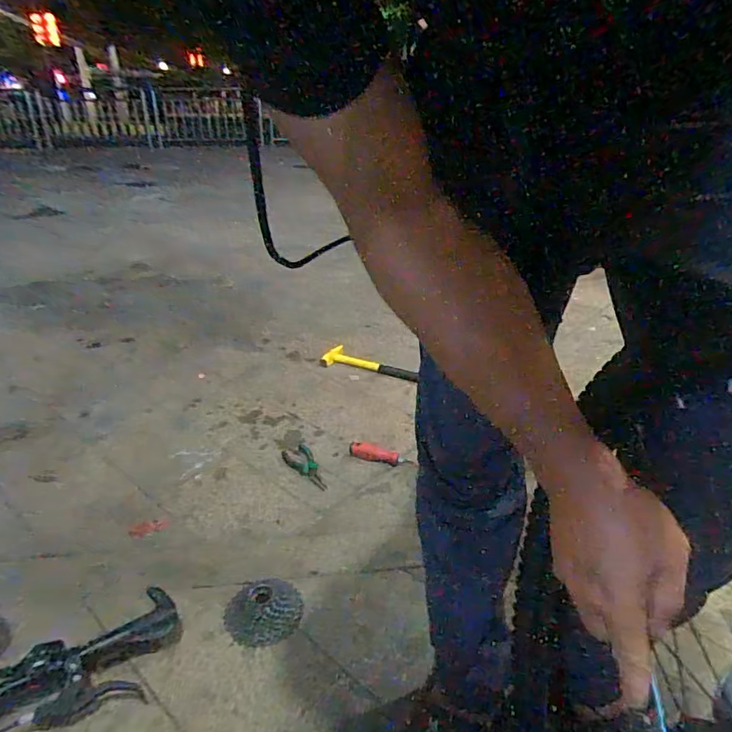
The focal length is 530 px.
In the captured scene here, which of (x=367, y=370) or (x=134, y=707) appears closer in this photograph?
(x=134, y=707)

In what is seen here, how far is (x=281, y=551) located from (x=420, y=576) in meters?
0.245

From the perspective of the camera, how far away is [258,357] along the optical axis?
5.429ft

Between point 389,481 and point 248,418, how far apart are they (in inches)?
16.61

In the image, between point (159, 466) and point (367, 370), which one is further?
point (367, 370)

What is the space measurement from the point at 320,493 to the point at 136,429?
58.0 cm

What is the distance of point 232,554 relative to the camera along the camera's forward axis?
2.970 feet

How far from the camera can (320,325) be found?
187.4 centimetres

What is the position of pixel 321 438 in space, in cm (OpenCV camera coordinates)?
(-10.4, 16.9, 123.0)

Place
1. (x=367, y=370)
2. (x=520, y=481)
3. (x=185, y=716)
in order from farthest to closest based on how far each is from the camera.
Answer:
1. (x=367, y=370)
2. (x=185, y=716)
3. (x=520, y=481)

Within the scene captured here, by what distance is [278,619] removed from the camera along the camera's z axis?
31.40 inches

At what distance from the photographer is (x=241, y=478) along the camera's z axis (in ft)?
3.701

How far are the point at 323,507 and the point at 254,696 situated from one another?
36.9 centimetres

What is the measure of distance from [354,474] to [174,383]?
0.725 meters

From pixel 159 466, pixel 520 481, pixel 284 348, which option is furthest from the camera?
pixel 284 348

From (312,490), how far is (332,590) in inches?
9.67

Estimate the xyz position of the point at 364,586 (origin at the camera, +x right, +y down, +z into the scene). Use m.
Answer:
(-0.002, 0.359, 0.862)

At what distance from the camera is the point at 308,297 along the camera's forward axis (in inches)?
79.04

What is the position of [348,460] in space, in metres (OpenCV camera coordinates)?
(-0.039, 0.208, 1.156)

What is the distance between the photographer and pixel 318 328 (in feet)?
6.120

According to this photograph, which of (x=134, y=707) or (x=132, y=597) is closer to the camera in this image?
(x=134, y=707)

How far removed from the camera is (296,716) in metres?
0.684

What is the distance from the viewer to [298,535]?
96.0 centimetres
